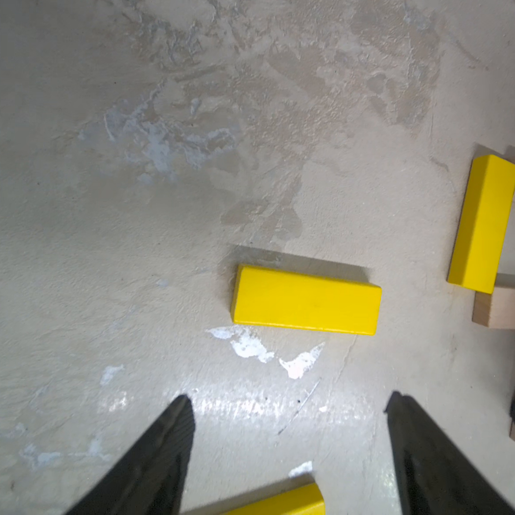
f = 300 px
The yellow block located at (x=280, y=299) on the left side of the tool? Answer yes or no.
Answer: Yes.
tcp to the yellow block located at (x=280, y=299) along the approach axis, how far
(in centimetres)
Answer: 8 centimetres.
